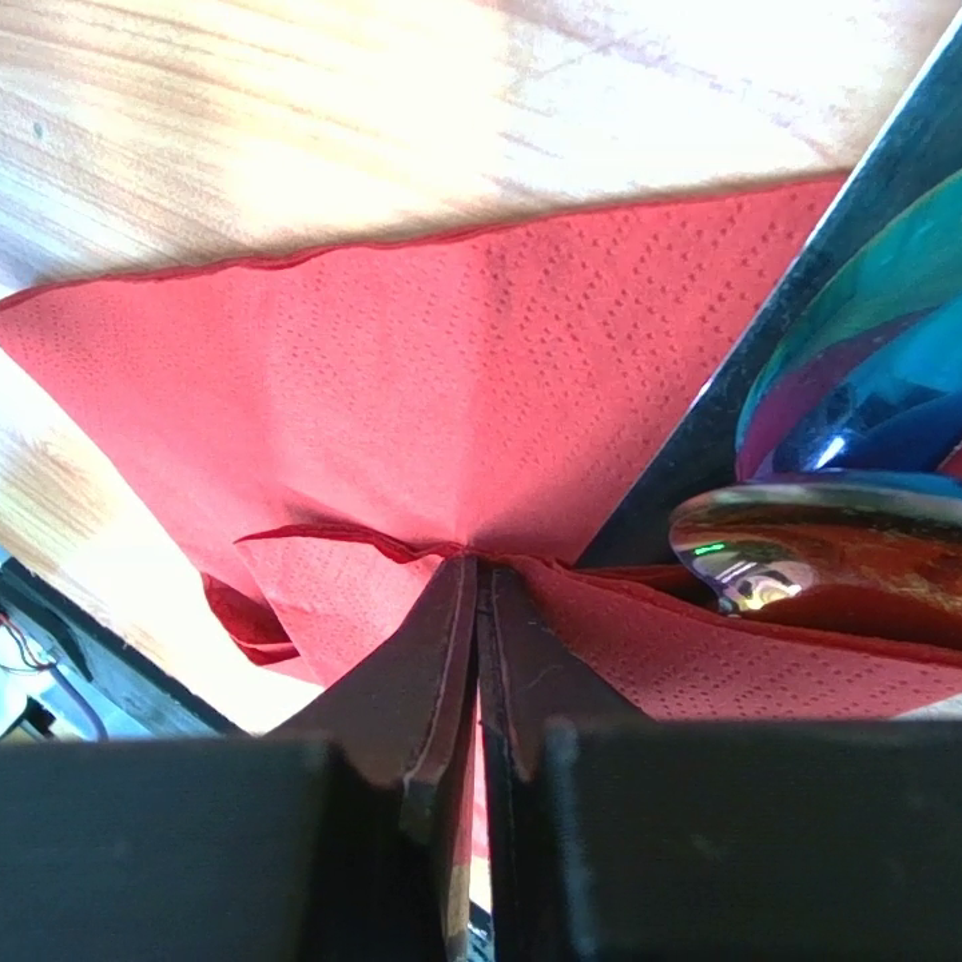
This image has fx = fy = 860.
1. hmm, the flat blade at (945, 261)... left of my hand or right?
Right
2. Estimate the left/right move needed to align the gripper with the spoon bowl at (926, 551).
Right: 0.045 m
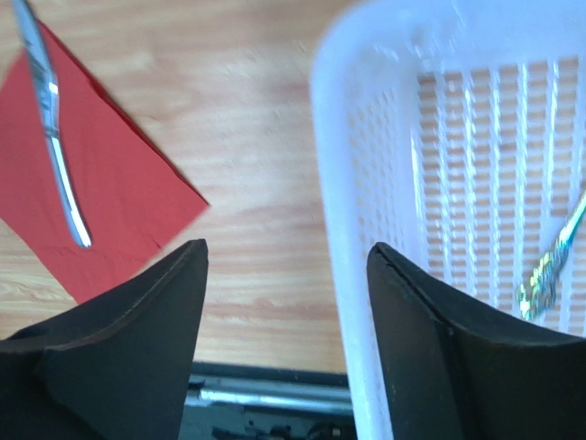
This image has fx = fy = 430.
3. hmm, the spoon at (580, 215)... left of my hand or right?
Right
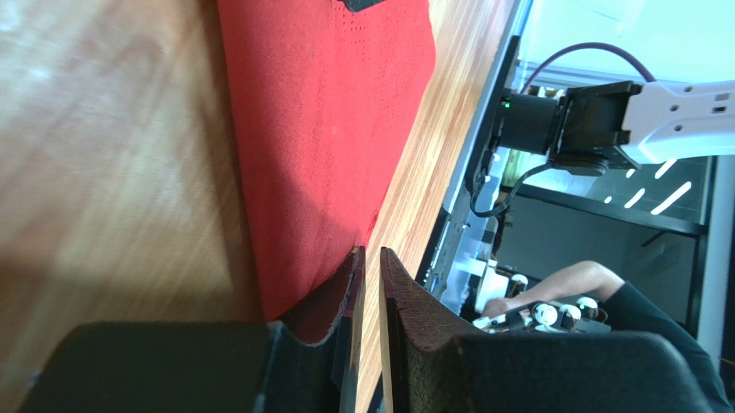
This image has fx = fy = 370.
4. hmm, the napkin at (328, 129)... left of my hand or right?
Left
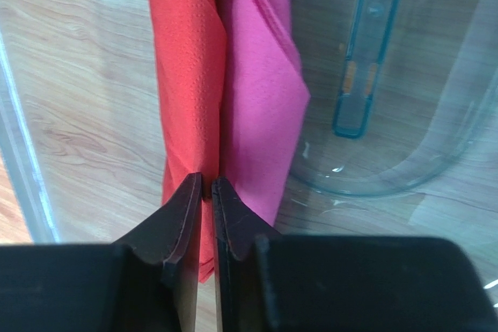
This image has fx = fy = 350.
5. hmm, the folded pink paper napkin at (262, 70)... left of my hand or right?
Right
